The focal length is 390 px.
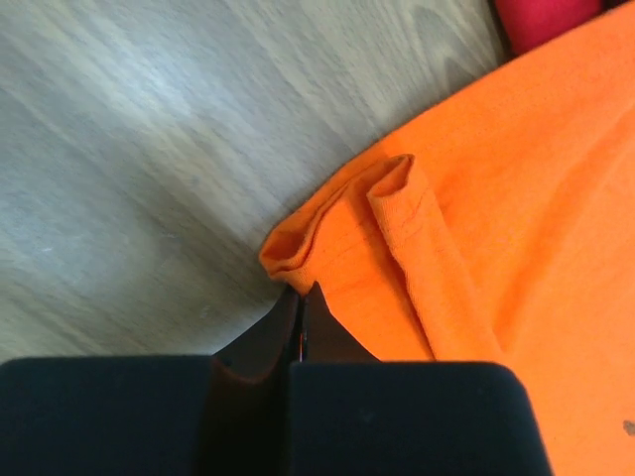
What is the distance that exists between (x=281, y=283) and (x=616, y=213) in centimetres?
18.4

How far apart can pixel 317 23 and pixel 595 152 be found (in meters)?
0.145

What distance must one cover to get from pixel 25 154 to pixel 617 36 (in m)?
0.214

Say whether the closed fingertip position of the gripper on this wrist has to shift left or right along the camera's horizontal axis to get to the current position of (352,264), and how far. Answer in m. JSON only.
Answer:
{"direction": "right", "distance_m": 0.020}

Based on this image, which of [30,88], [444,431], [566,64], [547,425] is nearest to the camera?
[444,431]

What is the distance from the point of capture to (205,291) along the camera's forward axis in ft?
0.463

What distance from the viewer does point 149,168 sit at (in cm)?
12.6

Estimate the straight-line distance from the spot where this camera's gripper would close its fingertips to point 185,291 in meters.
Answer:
0.043

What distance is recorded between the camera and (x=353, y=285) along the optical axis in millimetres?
161

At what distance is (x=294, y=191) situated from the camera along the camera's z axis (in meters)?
0.145

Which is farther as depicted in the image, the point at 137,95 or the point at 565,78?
the point at 565,78

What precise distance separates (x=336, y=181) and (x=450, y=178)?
0.051m

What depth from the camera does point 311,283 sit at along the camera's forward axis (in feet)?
0.479

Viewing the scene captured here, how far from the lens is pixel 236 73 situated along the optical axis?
0.130 metres

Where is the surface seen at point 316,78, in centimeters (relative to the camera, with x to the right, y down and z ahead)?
(-0.1, -5.9, 14.0)

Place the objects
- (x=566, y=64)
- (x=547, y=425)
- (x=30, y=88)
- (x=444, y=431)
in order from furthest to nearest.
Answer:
(x=547, y=425) > (x=566, y=64) > (x=30, y=88) > (x=444, y=431)

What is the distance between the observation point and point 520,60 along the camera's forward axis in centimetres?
15.0

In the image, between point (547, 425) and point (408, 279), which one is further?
point (547, 425)

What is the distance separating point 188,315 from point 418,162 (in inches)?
4.19

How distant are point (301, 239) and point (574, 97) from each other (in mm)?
132

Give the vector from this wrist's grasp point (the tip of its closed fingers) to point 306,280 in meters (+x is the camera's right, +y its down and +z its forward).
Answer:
(0.001, -0.005, -0.006)

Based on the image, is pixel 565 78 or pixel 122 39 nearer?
pixel 122 39

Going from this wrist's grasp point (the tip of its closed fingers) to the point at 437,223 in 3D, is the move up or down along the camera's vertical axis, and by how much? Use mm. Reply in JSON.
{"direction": "up", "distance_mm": 27}

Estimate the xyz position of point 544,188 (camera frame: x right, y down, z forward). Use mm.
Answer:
(104, -25, 179)

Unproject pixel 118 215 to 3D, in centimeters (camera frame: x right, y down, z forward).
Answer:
(-6.6, -0.9, 12.6)

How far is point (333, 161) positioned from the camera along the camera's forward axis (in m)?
0.148

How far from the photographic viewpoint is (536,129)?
166 millimetres
